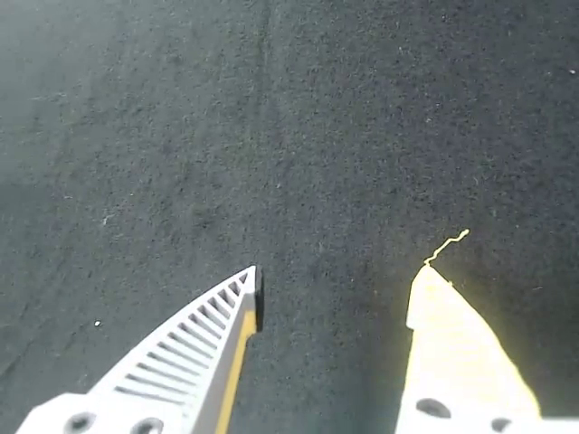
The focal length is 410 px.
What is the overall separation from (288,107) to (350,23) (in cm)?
5.8

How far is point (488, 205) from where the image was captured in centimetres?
16.5

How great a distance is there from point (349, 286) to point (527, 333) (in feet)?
0.21

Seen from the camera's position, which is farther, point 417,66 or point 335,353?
point 417,66

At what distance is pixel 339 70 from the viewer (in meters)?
0.21

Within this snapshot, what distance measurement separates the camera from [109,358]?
18.6cm

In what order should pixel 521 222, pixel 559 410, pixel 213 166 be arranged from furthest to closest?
pixel 213 166
pixel 521 222
pixel 559 410

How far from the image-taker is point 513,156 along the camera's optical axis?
170mm

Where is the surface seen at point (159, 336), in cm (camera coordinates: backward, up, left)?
(-9.7, -2.9, 2.8)

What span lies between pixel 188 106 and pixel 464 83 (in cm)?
14.1

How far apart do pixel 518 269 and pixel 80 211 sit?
20.9 cm

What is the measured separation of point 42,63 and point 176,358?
0.884ft

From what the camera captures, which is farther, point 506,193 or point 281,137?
point 281,137

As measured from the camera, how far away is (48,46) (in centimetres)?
28.5

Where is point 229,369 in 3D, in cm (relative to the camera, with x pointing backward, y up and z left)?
(-9.6, -3.7, 1.2)

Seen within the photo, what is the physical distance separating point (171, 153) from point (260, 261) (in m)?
0.08

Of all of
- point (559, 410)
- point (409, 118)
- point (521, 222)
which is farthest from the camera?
point (409, 118)

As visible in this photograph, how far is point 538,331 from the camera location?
145mm

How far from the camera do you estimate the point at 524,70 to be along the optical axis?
0.18m

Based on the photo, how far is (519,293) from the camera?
5.93 inches

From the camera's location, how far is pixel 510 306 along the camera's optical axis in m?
0.15

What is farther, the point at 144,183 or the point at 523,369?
the point at 144,183

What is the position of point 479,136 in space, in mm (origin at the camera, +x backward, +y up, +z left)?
(-177, 33, -85)
